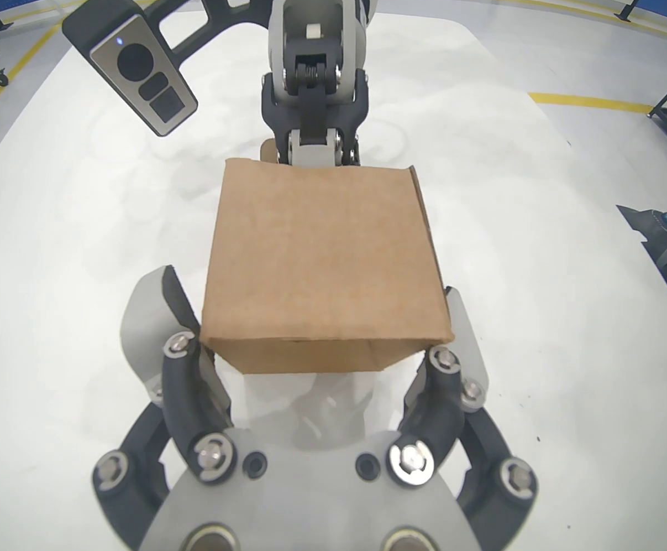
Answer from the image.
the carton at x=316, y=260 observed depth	4 inches
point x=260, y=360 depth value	4 inches
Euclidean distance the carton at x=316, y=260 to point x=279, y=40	4 inches
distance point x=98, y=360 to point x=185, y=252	3 inches
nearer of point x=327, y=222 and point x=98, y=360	Point x=327, y=222
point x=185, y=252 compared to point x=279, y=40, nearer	Point x=279, y=40
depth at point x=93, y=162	8 inches
